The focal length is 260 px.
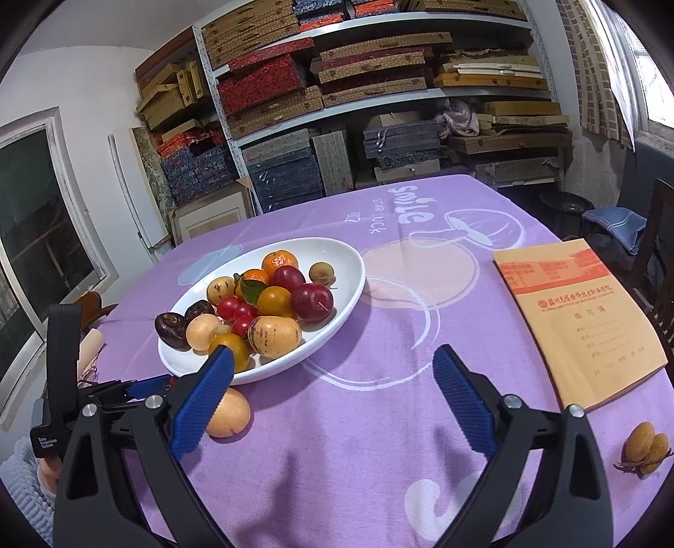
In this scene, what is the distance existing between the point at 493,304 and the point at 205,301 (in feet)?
1.09

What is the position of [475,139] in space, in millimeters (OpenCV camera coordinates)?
(690, -669, 977)

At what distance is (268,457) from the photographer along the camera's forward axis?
0.507ft

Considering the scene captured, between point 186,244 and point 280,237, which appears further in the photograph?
point 186,244

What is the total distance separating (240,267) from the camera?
0.38 metres

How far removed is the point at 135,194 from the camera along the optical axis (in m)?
1.23

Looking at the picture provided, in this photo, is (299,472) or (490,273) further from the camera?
(490,273)

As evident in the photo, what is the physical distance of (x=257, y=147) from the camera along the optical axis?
129.3 cm

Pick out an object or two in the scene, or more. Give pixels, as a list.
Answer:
- twig (629,464)

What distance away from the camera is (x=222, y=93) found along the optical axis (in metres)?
1.01

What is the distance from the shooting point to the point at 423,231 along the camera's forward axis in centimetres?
38.2

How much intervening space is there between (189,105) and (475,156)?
1722 millimetres

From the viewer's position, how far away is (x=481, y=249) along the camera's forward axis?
0.30 m

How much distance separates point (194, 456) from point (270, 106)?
4.692ft

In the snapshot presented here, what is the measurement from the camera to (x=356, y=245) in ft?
1.33

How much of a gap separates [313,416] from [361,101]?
4.417 feet

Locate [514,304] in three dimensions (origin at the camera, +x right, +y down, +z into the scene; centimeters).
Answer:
(18.0, 2.6, 20.9)

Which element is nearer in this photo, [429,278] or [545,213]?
[429,278]
